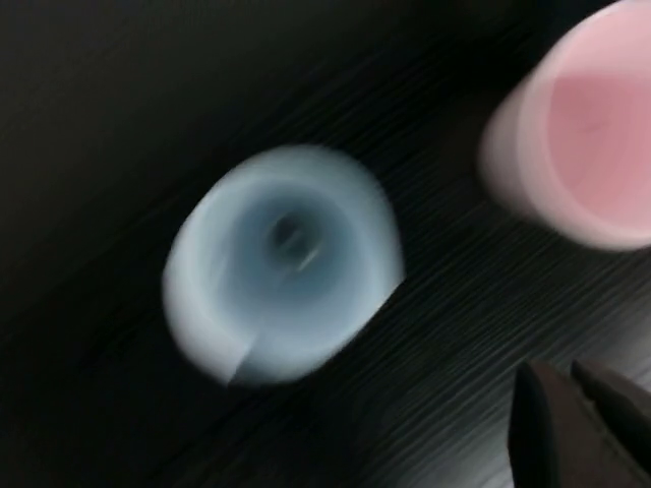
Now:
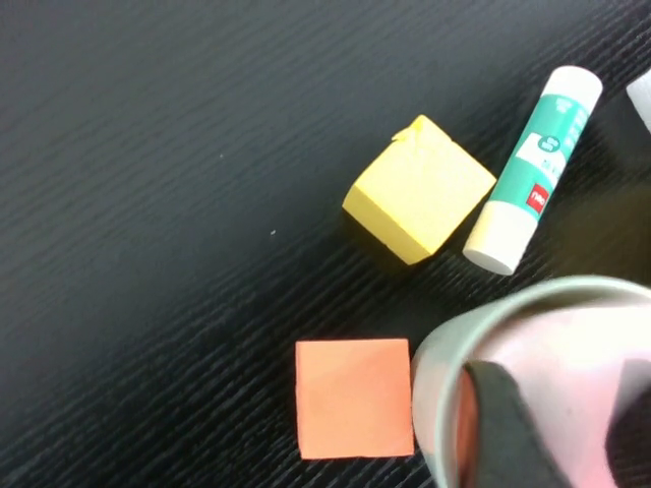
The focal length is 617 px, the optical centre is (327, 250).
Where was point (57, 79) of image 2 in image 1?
out of view
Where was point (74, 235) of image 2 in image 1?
out of view
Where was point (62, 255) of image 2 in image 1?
out of view
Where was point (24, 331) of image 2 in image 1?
out of view
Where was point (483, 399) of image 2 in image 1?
on the gripper
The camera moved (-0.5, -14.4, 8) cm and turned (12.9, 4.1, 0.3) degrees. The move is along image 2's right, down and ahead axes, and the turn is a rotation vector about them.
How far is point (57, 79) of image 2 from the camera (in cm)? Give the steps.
In image 1: out of view, so can't triangulate
Estimated depth ≈ 25.3 cm
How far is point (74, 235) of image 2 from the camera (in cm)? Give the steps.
In image 1: out of view, so can't triangulate
Estimated depth ≈ 24.9 cm
